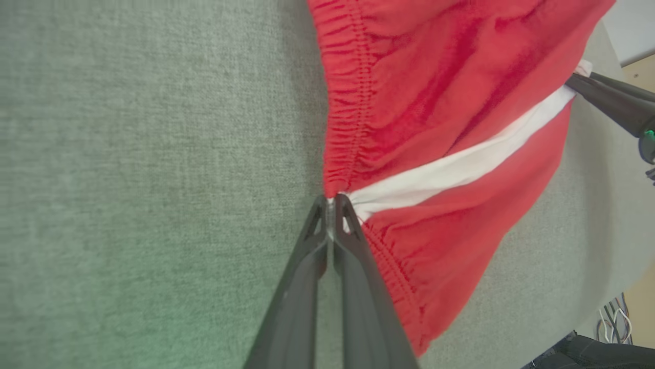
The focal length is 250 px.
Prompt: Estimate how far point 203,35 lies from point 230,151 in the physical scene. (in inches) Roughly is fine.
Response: Approximately 2 inches

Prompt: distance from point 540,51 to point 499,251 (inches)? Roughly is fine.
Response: Approximately 6 inches

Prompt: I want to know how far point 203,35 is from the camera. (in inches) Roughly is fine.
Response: Approximately 4 inches

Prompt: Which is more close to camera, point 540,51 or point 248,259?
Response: Point 248,259

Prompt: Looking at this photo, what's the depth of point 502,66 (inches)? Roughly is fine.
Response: Approximately 6 inches

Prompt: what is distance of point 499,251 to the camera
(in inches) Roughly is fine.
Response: Approximately 7 inches

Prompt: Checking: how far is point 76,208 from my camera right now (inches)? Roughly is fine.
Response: Approximately 3 inches

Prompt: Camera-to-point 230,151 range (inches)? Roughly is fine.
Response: Approximately 4 inches

